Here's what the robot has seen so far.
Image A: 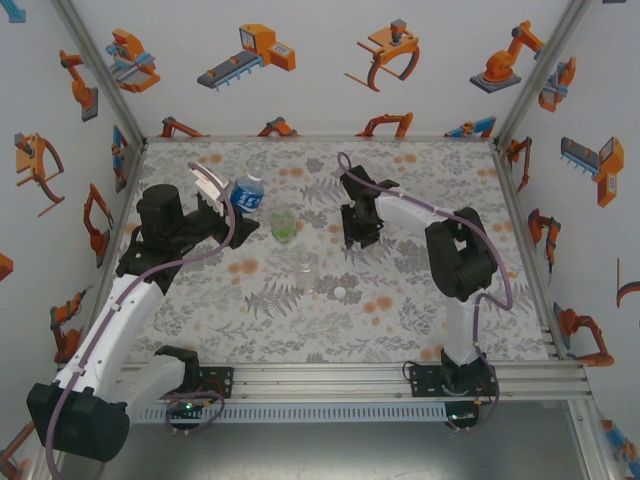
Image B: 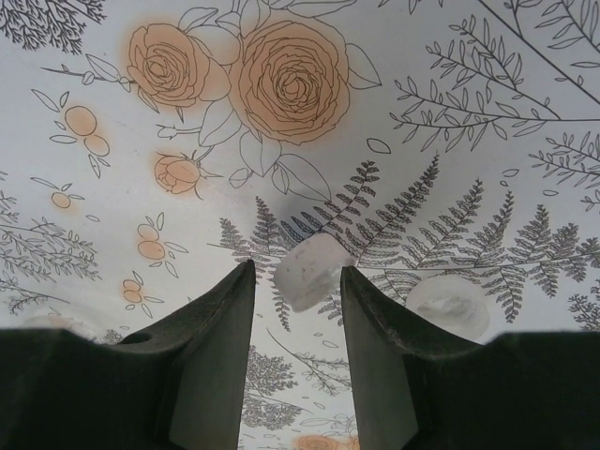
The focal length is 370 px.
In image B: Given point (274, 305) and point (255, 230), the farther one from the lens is point (274, 305).
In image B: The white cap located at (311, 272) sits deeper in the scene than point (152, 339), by 7 cm.
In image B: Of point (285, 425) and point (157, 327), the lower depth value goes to point (157, 327).
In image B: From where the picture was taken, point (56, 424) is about 3 cm away.
